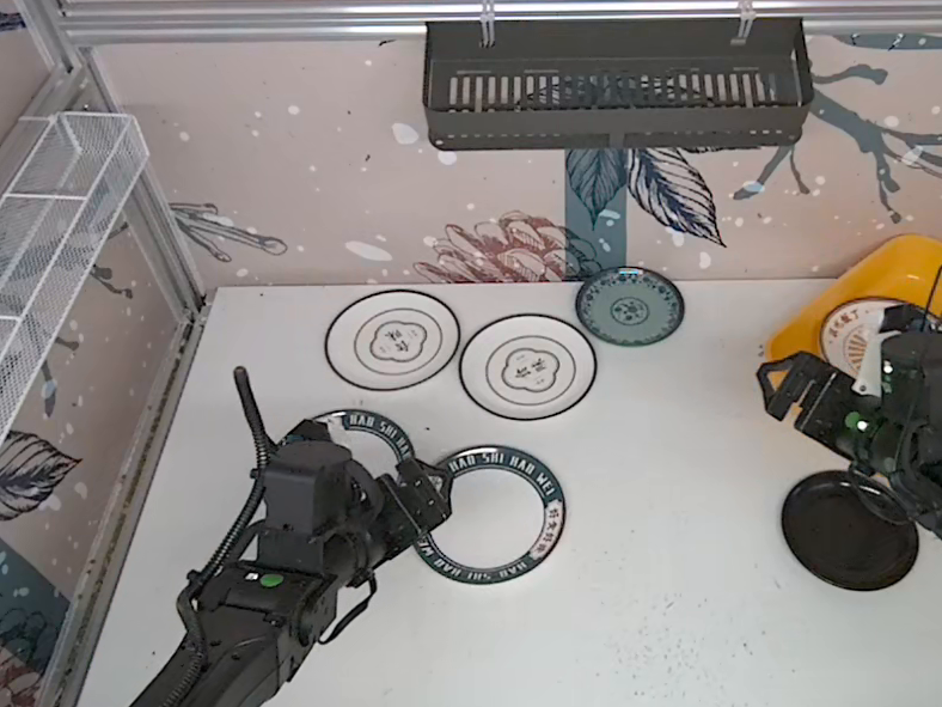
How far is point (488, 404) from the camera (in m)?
1.084
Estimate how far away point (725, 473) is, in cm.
102.8
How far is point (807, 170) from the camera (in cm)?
113.6
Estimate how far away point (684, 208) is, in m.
1.183
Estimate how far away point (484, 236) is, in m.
1.215
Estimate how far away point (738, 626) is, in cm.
91.4
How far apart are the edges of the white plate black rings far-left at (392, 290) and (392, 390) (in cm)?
15.6
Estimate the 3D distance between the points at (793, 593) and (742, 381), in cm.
29.9
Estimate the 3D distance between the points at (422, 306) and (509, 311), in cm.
12.1
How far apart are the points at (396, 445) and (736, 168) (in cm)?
56.2
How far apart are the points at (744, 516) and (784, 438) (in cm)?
14.5
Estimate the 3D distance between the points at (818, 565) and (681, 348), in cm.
33.8
